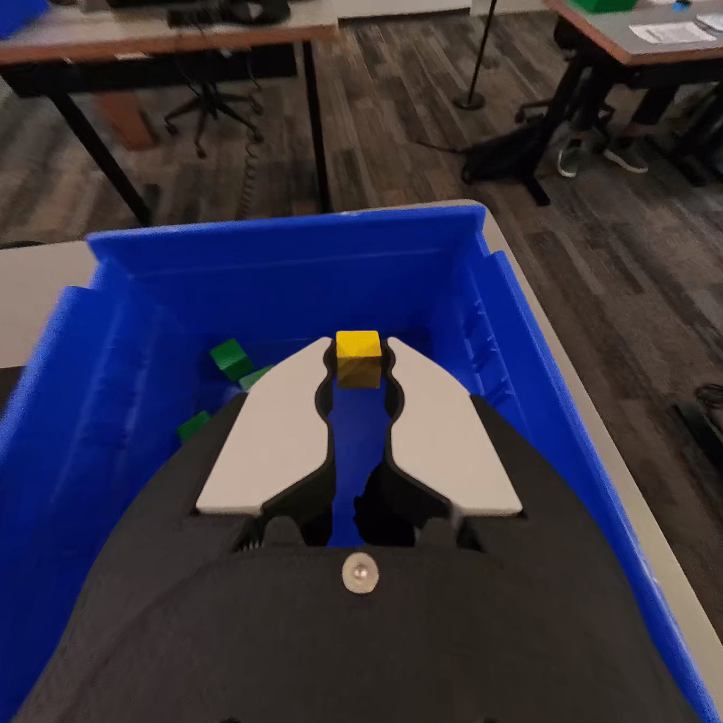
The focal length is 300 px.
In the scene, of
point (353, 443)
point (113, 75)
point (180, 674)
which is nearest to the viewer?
point (180, 674)

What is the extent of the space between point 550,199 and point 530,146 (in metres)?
0.33

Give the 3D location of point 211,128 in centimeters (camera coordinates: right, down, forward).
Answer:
(-109.8, -170.2, 221.3)

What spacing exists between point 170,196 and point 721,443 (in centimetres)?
292.3

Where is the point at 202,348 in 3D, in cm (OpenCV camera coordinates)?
(-12.4, -1.0, 23.7)

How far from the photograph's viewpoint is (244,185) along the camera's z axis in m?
1.91

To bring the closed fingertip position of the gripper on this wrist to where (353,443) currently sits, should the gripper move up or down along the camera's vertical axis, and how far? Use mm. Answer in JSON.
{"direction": "down", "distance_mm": 64}

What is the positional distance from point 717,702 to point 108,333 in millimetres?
357

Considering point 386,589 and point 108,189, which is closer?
point 386,589

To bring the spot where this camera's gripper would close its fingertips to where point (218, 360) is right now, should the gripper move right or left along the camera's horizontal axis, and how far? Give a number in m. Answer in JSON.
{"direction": "left", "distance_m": 0.100}

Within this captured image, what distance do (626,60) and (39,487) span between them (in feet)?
6.42

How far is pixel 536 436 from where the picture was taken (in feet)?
0.43

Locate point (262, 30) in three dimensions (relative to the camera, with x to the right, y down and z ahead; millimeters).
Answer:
(-301, -1010, 925)

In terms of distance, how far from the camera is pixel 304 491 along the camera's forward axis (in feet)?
0.22

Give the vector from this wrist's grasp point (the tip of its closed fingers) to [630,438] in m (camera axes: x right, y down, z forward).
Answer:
(1.045, 0.306, 1.034)

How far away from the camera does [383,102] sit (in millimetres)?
2388

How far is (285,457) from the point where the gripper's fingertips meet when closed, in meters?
0.08

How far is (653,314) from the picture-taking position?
144.4 cm

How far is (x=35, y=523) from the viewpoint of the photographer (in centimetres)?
11.4

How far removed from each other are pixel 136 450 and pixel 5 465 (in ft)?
0.19

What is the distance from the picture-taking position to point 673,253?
5.330 ft

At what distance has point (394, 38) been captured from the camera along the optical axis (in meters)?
2.95

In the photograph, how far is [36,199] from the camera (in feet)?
6.06

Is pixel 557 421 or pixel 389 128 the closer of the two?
pixel 557 421

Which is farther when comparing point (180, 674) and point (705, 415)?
point (705, 415)

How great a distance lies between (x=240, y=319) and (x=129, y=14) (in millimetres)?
1493

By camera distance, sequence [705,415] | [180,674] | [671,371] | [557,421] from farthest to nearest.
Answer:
[671,371] → [705,415] → [557,421] → [180,674]
